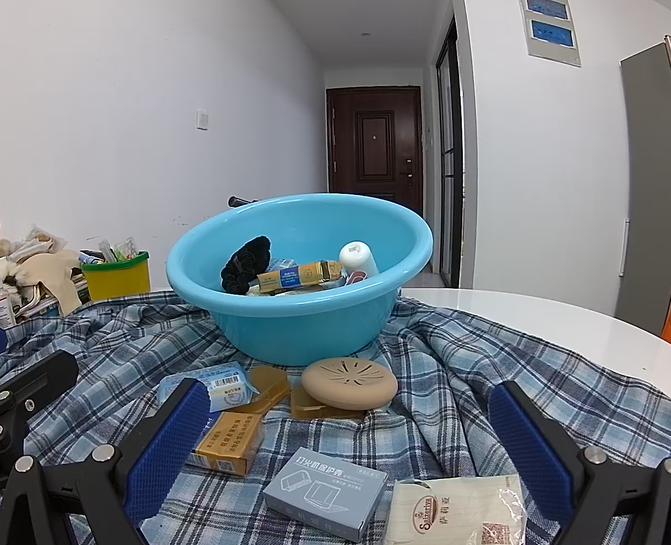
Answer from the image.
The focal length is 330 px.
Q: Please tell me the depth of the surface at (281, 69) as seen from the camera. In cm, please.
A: 230cm.
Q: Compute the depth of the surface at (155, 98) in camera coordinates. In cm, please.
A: Depth: 100cm.
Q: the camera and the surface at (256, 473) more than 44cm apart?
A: No.
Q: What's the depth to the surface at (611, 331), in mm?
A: Estimated at 370mm.
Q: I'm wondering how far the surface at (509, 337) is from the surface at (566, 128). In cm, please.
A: Looks like 156cm.
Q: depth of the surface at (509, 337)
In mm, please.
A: Maybe 337mm.
